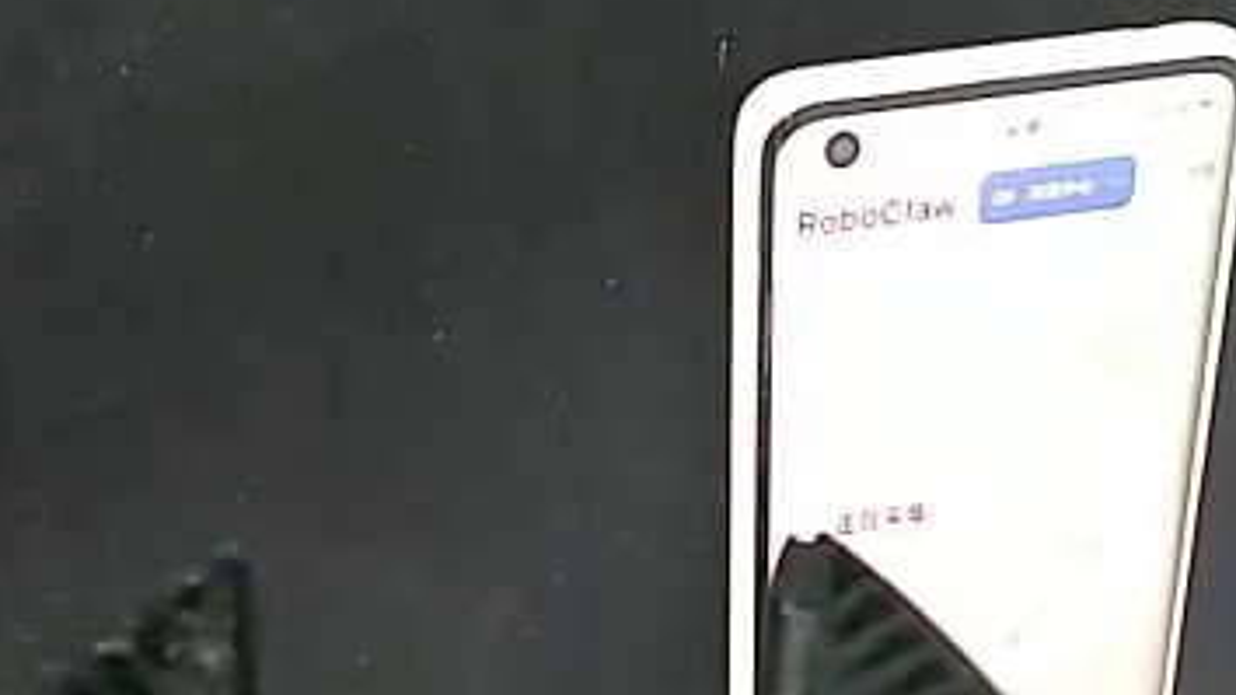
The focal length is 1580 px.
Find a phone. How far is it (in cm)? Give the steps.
Pixel: (993, 490)
Opposite edges: (733, 515), (1197, 518)
Span in pixels = √((1197 - 733)² + (518 - 515)²) = 464 px
Physical span ≈ 7.3 cm
Distance = focal length · physical span / span in pixels = 1580 · 7.3 / 464 = 24.9 cm
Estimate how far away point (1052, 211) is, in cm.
21.9
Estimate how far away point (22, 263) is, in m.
0.202
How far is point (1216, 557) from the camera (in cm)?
24.8
